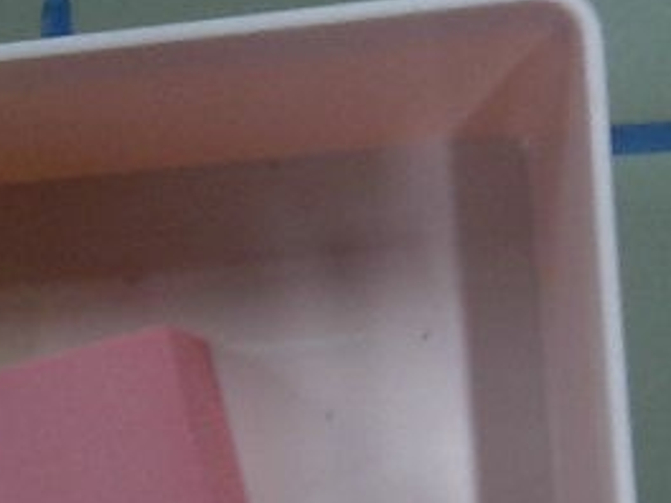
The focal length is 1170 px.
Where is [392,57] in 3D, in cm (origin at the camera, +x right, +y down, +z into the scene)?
(1.5, -5.0, 31.0)

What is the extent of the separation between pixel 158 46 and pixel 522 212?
137 millimetres

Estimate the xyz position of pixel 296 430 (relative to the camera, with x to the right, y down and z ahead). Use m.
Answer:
(-0.013, 0.057, 0.374)

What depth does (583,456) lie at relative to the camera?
317 millimetres

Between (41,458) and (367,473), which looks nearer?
(41,458)

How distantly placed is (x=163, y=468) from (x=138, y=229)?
0.323ft

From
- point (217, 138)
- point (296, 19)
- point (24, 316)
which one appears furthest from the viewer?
point (24, 316)

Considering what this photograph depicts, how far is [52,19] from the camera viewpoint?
0.403 m

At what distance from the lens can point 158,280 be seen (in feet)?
1.263

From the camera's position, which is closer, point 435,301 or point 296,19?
point 296,19

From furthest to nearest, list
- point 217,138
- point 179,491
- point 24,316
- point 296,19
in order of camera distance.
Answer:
point 24,316 → point 217,138 → point 179,491 → point 296,19

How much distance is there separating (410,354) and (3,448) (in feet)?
0.418

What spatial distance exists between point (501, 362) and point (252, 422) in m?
0.082

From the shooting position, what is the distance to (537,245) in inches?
14.67

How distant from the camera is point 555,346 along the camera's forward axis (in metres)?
0.355

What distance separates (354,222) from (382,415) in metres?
0.063

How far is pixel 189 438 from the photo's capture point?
31.8 cm

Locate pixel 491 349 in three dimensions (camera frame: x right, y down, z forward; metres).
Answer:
(0.050, 0.031, 0.371)

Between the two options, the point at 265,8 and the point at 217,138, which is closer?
the point at 217,138

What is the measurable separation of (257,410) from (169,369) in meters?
0.061

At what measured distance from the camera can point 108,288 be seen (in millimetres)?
386

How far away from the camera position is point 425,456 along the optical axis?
0.368 meters

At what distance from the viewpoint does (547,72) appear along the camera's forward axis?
31.7 centimetres
